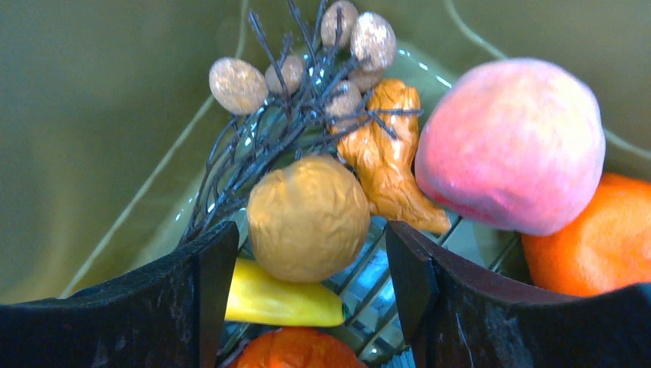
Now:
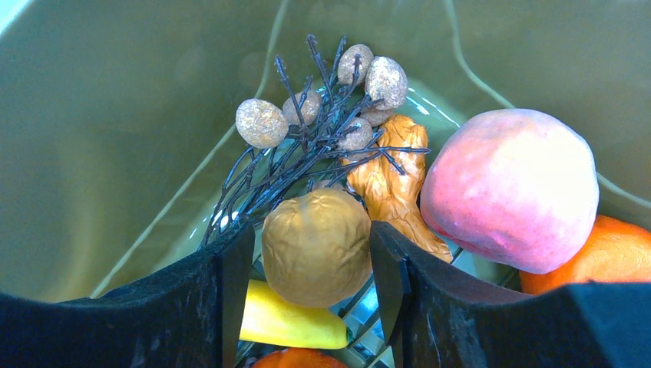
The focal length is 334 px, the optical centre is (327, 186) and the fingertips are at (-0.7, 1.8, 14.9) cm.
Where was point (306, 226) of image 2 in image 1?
[291, 194]
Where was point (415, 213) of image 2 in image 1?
[410, 180]
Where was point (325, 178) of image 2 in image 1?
[315, 149]
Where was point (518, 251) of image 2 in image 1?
[520, 211]
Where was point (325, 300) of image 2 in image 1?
[317, 272]
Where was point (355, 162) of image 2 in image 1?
[345, 131]
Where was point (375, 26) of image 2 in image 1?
out of view
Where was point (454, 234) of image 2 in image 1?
[451, 197]
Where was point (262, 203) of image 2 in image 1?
[248, 177]
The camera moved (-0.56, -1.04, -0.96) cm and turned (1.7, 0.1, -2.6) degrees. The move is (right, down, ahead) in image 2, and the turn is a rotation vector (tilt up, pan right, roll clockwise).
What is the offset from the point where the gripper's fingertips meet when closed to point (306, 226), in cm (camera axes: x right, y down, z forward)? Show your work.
Same point in image 1: (291, 194)
Lens distortion: small
Corrected for the turn = (291, 194) rotated by (-1.7, -0.1, 2.6) degrees = (290, 202)
Shift in y = 202 - 226 = -24 px
Pixels from centre = 202 - 186 = 16 px
Depth = (focal length * move down - pixels from centre * move ahead) / shift = (334 * (-1.04) - 16 * (-0.96)) / (-24) = (-347.36 - (-15.36)) / (-24) = -332 / (-24) = 13.8 cm
Right of the camera = (x - centre x) * depth / focal length = (306 - 327) * 13.8 / 334 = -0.9 cm
Down from the camera = (y - centre y) * depth / focal length = (226 - 186) * 13.8 / 334 = 1.7 cm
From the fingertips = (right, down, depth) - fingertips = (-0.9, 1.7, 13.8) - (-0.7, 1.8, 14.9) = (-0.2, -0.1, -1.1) cm
Between the fingers? yes
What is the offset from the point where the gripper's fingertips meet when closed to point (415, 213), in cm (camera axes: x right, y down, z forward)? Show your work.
Same point in image 1: (410, 180)
Lens distortion: small
Corrected for the turn = (410, 180) rotated by (-1.7, -0.1, 2.6) degrees = (409, 194)
Shift in y = 194 - 213 = -19 px
Pixels from centre = 194 - 186 = 8 px
Depth = (focal length * move down - pixels from centre * move ahead) / shift = (334 * (-1.04) - 8 * (-0.96)) / (-19) = (-347.36 - (-7.68)) / (-19) = -339.68 / (-19) = 17.9 cm
Right of the camera = (x - centre x) * depth / focal length = (415 - 327) * 17.9 / 334 = 4.7 cm
Down from the camera = (y - centre y) * depth / focal length = (213 - 186) * 17.9 / 334 = 1.4 cm
From the fingertips = (right, down, depth) - fingertips = (4.7, 1.4, 17.9) - (-0.7, 1.8, 14.9) = (5.4, -0.4, 3.0) cm
Between the fingers? no
